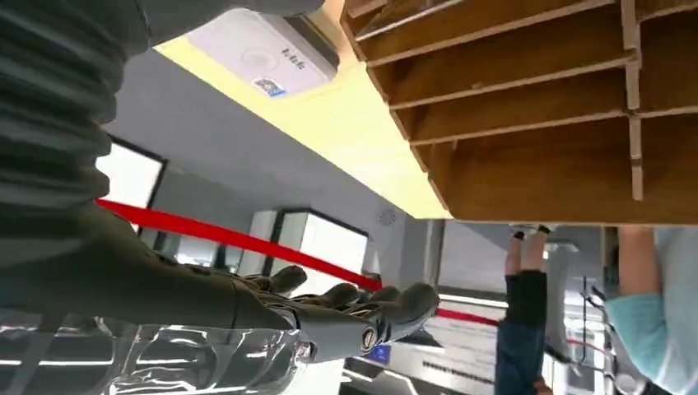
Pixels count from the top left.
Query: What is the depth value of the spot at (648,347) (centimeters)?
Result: 78.0 cm
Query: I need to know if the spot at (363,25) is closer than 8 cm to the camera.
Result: No
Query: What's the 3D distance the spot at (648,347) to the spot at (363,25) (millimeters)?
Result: 981 mm
